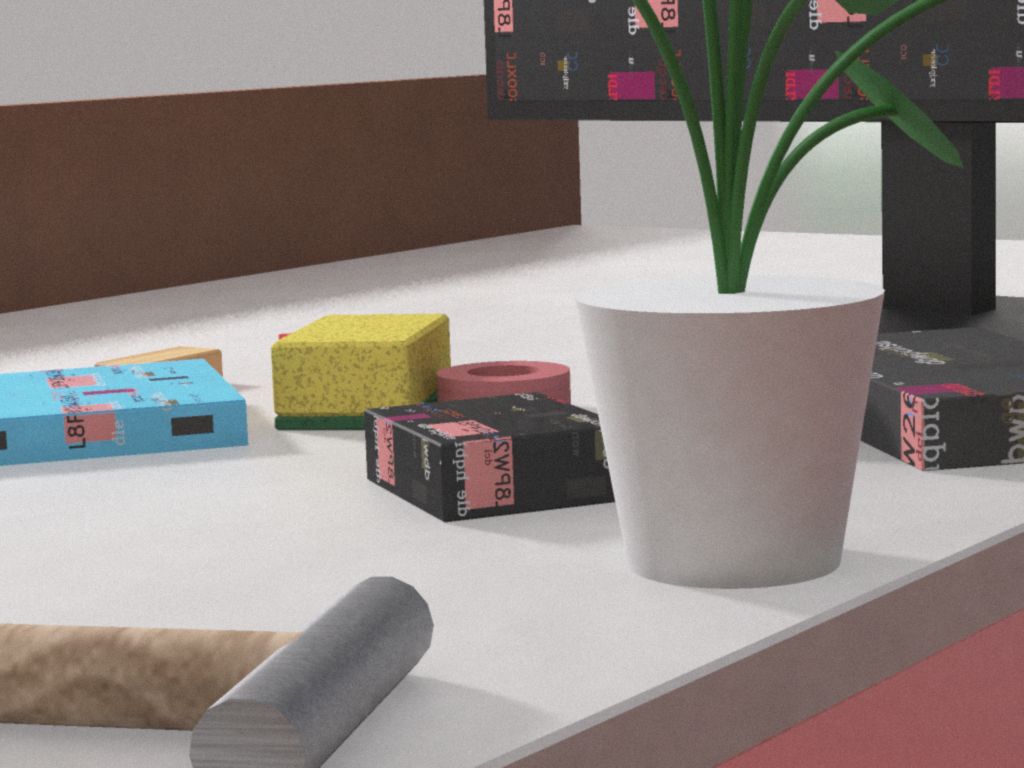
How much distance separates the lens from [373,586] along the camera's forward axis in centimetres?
59.3

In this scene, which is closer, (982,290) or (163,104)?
(982,290)

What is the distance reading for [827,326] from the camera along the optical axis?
26.18 inches

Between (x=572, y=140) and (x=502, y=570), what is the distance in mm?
1201

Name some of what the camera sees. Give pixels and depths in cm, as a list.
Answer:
- box (488, 456): 78.9 cm

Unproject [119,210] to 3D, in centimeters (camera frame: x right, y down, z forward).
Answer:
(-25.9, -11.4, 149.6)

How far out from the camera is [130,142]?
149.9 centimetres

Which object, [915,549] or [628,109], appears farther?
[628,109]

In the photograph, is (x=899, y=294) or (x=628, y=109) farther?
(x=628, y=109)

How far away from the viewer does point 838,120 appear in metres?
0.708

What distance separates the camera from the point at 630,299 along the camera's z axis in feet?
2.279

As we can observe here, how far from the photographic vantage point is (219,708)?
19.67 inches

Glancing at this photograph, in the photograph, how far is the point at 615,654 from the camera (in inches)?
24.32

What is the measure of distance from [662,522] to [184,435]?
1.018 feet

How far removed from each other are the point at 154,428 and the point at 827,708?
1.224ft

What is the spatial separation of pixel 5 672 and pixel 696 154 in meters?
0.265

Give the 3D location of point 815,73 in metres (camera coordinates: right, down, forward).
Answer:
(0.164, -0.167, 1.224)

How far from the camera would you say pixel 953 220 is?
1191 millimetres
